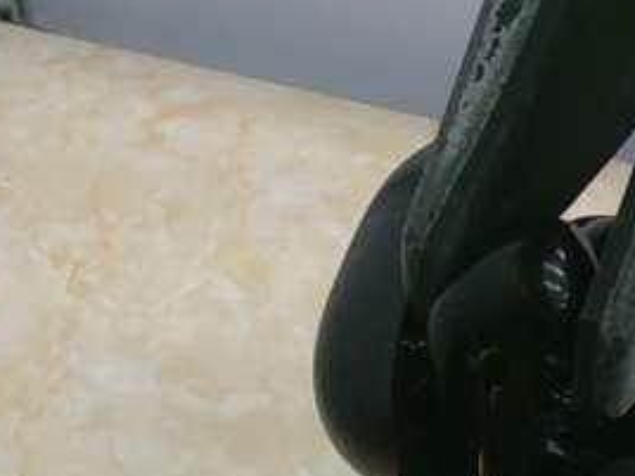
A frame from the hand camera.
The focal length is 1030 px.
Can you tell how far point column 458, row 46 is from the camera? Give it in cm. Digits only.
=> 79.3
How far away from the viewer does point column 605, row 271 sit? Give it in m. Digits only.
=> 0.090
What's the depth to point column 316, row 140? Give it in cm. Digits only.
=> 73.9
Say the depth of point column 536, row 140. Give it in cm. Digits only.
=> 10.2
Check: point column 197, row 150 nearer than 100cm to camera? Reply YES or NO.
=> YES
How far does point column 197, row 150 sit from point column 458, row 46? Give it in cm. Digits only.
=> 21.4
